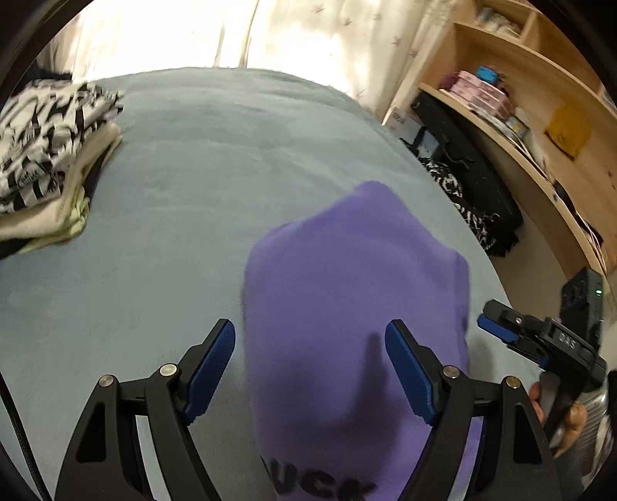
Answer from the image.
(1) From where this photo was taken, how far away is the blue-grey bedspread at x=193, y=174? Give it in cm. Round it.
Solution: 29 centimeters
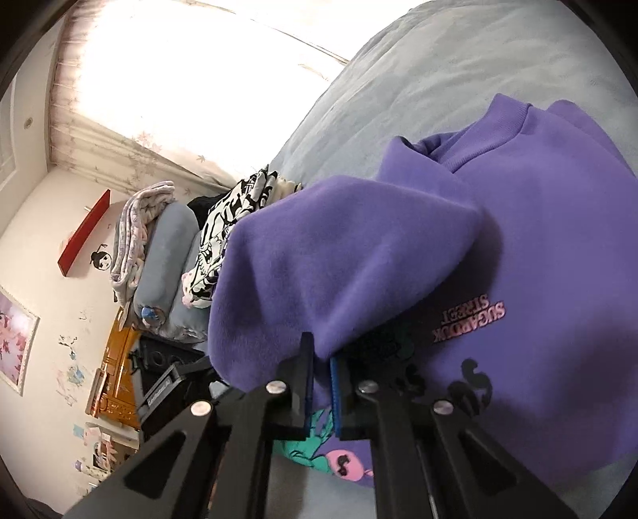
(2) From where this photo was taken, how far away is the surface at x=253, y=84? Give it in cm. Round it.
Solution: 94 centimeters
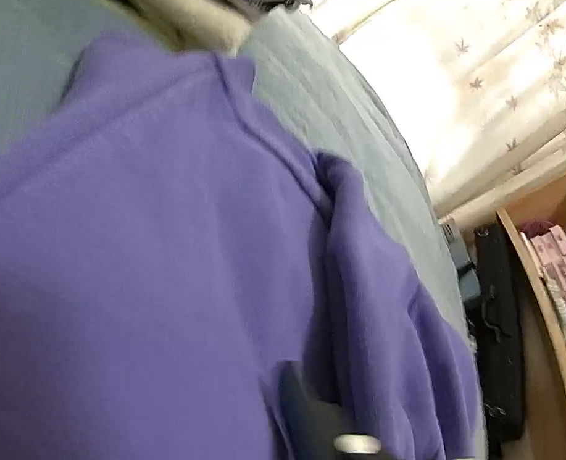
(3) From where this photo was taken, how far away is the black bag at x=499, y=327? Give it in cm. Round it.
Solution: 104 centimeters
